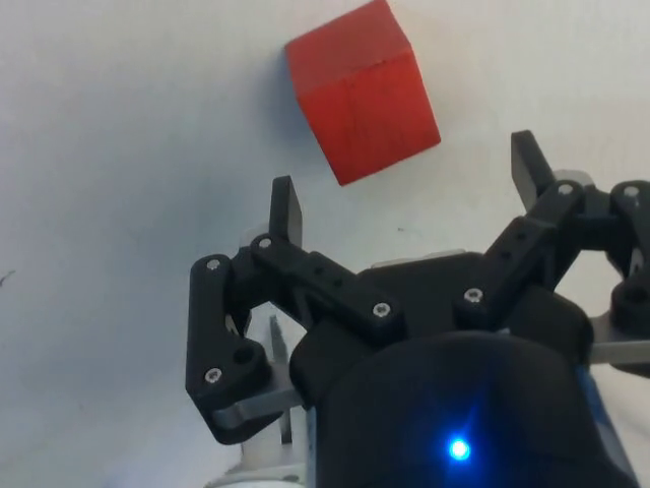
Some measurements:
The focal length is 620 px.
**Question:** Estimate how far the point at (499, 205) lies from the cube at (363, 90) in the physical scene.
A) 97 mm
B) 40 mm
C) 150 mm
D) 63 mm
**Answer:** C)

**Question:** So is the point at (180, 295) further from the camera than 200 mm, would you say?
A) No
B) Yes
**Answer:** B)

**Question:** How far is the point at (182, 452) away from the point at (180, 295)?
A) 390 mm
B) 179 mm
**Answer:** B)

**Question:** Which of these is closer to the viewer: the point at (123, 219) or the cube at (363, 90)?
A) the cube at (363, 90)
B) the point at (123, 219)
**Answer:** A)

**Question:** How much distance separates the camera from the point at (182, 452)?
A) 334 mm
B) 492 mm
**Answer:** B)

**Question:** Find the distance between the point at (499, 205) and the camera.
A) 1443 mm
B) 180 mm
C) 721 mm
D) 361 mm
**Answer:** D)

